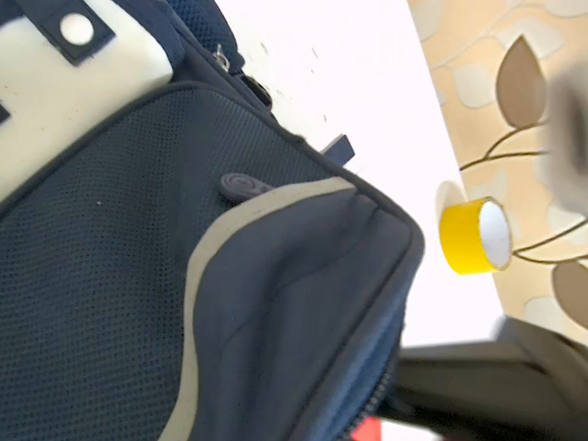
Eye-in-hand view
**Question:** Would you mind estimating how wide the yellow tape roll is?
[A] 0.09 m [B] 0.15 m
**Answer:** A

